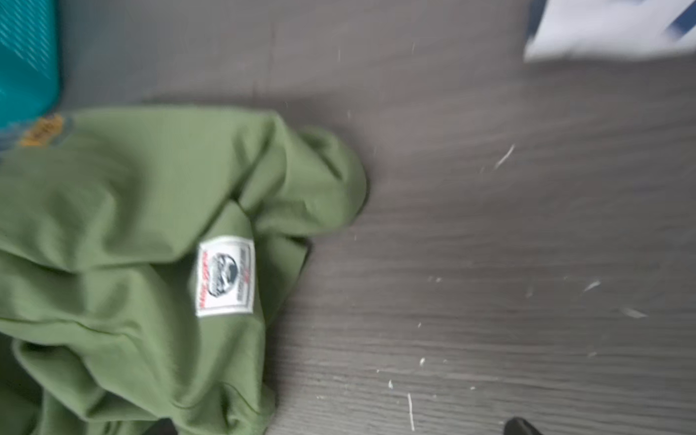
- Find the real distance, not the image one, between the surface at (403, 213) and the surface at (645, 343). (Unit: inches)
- Approx. 4.8 inches.
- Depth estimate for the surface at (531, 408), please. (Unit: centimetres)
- Approx. 14.7 centimetres.
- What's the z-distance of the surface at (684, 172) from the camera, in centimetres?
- Approx. 15.0 centimetres.
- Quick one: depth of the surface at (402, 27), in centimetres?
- Approx. 22.9 centimetres.
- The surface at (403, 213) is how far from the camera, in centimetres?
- Approx. 19.5 centimetres.
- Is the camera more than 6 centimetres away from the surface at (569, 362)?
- Yes.
